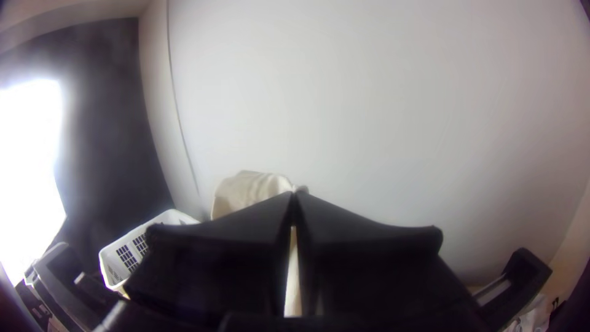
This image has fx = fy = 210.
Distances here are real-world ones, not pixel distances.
- line length the point at (193, 184) to the point at (389, 54): 116.2 centimetres
- viewer distance to the point at (463, 227): 41.6 centimetres
- front-most of the point at (193, 184), the point at (436, 153): the point at (436, 153)
- the point at (450, 201) z distance from camera: 42.9 centimetres
- the point at (391, 142) distance to camera: 48.4 centimetres
- estimated depth of the point at (389, 54): 42.2 centimetres
